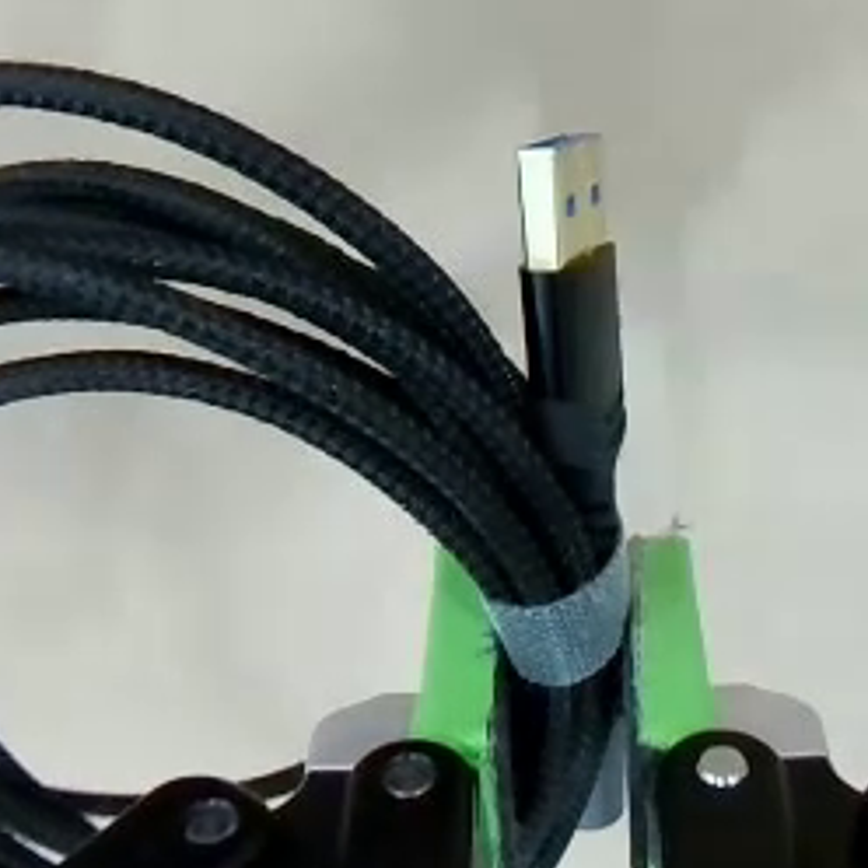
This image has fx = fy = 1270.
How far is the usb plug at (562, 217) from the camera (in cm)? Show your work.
Real size: about 1.2 cm
Edge pixels: (554, 137), (568, 263)
Apparent size = sqrt((568 - 554)^2 + (263 - 137)^2) = 127 px
Depth = focal length * real size / apparent size = 1270 * 1.2 / 127 = 12.0 cm
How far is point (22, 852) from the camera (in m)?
0.147
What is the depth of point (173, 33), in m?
0.201
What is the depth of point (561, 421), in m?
0.127
